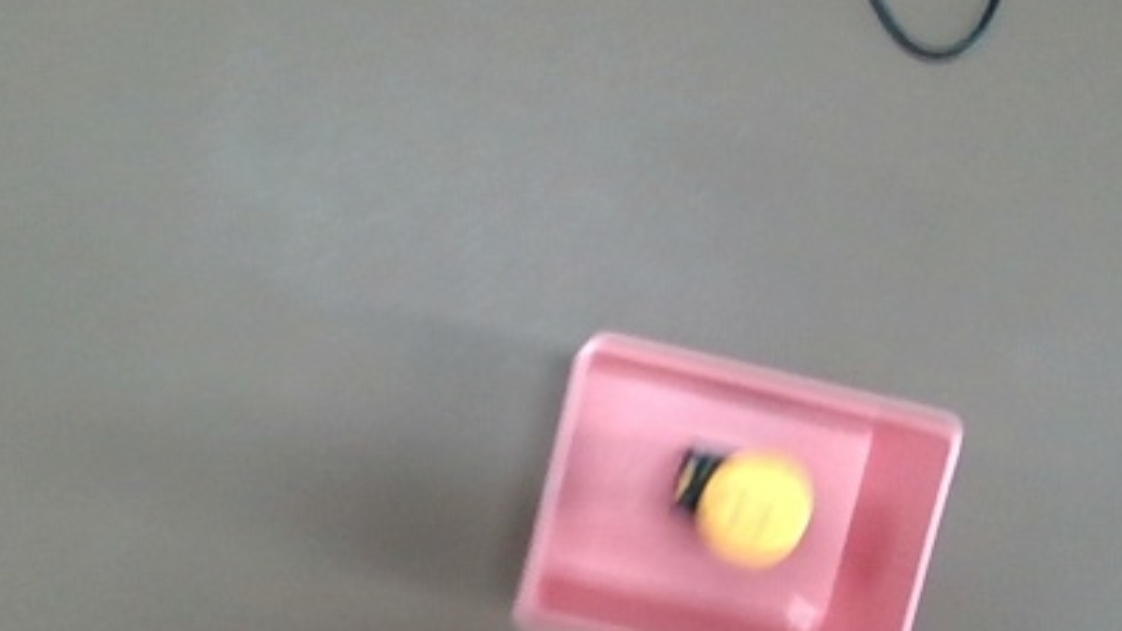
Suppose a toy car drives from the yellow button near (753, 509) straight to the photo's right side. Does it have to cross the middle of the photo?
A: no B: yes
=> A
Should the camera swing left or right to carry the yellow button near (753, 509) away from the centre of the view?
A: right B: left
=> B
